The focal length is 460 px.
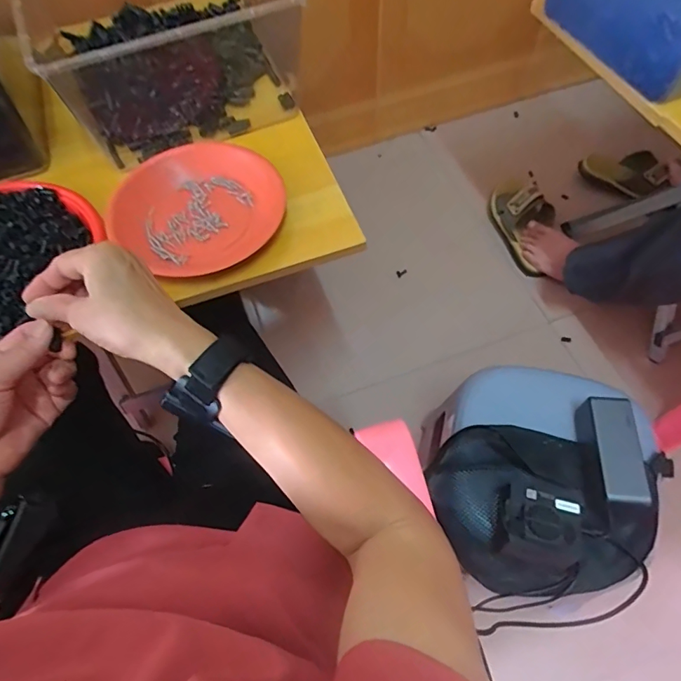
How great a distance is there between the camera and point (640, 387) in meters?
0.972

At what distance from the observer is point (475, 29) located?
3.925ft

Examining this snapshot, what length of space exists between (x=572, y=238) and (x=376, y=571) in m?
1.006

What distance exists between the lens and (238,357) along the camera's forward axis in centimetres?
31.5

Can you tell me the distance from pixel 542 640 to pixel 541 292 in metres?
0.701

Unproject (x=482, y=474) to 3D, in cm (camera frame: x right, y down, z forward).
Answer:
(17.9, 17.0, 58.3)

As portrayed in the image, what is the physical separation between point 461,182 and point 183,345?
58.14 inches

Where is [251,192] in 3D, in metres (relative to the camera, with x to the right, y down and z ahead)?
(-0.106, -0.175, 0.560)

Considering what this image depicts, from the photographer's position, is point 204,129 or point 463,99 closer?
point 204,129

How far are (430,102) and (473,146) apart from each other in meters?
0.262

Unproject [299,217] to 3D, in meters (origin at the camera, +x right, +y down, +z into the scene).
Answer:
(-0.048, -0.142, 0.544)

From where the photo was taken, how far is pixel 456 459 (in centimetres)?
59.6

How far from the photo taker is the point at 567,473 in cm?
57.9

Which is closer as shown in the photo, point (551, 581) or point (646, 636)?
point (551, 581)

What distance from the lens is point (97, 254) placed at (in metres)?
0.321

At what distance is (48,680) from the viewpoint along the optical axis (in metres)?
0.218

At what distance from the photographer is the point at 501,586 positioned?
1.747 ft

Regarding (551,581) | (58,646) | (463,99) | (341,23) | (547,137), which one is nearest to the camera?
(58,646)

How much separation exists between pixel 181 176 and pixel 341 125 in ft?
2.516

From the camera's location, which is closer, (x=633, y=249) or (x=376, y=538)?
(x=376, y=538)

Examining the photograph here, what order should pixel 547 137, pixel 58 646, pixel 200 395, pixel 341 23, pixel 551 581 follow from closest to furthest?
pixel 58 646
pixel 200 395
pixel 551 581
pixel 341 23
pixel 547 137

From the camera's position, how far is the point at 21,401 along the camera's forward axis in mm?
353

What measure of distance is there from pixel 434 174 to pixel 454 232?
25.4 centimetres
